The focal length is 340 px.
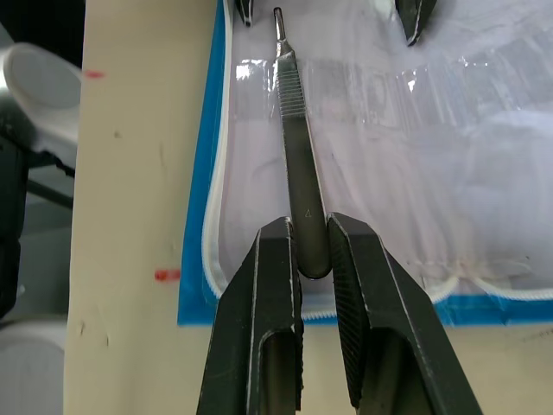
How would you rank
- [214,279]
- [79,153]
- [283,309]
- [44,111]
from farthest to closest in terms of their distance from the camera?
1. [44,111]
2. [79,153]
3. [214,279]
4. [283,309]

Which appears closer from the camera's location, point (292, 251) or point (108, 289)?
point (292, 251)

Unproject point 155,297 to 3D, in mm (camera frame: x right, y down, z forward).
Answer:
(-45, 35, 125)

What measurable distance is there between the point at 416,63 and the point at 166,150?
0.124 metres

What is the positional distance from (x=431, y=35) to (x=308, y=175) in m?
0.108

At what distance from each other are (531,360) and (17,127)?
0.385 meters

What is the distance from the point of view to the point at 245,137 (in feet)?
0.468

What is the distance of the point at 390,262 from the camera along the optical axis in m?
0.071

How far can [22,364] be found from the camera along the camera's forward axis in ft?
0.749

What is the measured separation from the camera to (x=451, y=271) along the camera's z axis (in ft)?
0.383

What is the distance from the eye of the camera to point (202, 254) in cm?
12.5

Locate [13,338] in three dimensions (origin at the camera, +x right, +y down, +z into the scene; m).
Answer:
(-0.184, 0.095, 0.234)

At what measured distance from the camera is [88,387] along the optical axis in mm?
114

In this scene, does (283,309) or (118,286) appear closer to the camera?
(283,309)

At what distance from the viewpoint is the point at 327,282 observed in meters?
0.101

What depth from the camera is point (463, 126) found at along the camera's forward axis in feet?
0.476

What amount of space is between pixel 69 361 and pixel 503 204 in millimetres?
170

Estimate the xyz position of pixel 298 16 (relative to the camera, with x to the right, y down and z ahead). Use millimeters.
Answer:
(11, -96, 173)

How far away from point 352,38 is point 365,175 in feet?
0.255

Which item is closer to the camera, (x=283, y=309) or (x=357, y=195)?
(x=283, y=309)

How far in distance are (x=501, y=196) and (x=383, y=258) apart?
3.51 inches

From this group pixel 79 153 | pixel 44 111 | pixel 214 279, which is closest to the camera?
pixel 214 279

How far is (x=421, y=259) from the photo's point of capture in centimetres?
11.9
